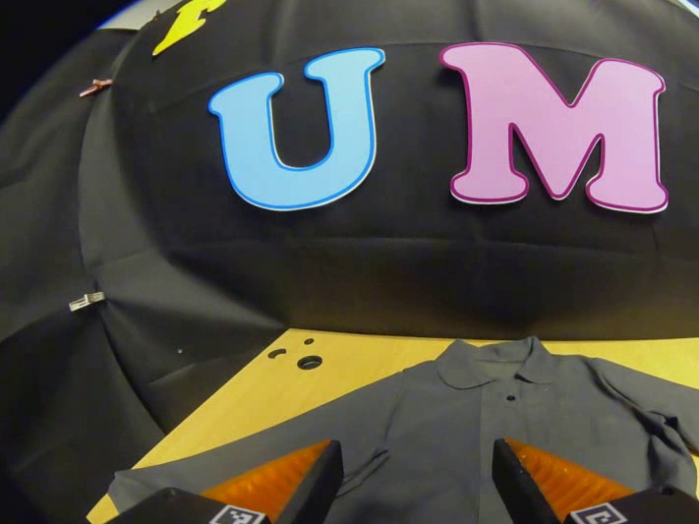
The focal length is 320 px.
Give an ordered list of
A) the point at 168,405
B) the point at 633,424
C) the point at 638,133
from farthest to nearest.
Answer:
the point at 168,405, the point at 638,133, the point at 633,424

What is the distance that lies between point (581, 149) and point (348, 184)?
35.3cm

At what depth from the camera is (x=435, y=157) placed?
42.5cm

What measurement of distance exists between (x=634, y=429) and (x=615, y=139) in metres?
0.460

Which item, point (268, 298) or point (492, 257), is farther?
point (268, 298)

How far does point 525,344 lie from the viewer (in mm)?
484

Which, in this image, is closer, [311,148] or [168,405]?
[311,148]

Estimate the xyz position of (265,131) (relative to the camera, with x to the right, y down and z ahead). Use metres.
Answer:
(-0.154, -0.258, 0.493)

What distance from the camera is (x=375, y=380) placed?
1.627 ft

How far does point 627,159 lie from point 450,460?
52.2 cm

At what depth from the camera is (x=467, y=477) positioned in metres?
0.252

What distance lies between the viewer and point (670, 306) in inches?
14.09

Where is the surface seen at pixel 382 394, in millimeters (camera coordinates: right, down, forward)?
(45, 229, 439)

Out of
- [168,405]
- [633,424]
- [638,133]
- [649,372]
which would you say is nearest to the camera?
[633,424]

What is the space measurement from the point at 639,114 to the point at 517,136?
0.206 metres

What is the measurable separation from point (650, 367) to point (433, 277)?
46.6 centimetres

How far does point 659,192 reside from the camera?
287 millimetres

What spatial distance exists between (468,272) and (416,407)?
26.5 cm

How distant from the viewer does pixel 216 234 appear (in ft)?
2.123

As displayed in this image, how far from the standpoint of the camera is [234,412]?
1.513 ft

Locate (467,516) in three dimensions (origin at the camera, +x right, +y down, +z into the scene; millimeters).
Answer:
(103, 289, 199)

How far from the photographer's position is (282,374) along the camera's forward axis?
565mm
